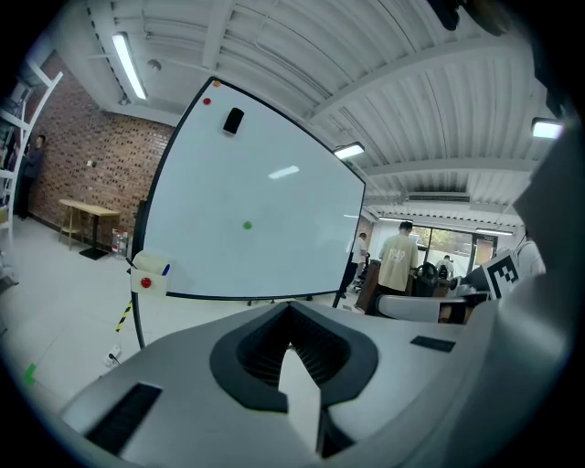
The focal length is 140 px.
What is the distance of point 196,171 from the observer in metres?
0.41

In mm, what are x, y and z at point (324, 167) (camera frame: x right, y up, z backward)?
(190, 381, -753)

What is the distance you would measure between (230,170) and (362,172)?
121.28 inches

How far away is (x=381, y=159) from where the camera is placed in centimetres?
233.3

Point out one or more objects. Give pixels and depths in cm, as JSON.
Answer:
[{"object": "green magnet", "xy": [246, 225], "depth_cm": 55.1}]

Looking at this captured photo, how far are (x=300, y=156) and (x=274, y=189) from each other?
23.4 centimetres

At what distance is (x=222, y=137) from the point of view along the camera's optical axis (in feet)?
1.44

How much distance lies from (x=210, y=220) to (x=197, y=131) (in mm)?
346

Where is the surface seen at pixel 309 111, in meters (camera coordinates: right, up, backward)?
(0.278, 1.879, -1.732)

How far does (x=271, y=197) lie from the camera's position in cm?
59.7

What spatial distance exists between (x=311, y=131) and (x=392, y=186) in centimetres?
267.4

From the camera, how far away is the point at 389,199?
356.4 centimetres

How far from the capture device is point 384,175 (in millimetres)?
2524

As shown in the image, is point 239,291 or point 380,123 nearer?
point 239,291

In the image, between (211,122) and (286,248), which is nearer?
(211,122)

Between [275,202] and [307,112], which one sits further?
[307,112]

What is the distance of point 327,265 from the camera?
0.89 metres

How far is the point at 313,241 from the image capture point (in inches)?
30.74
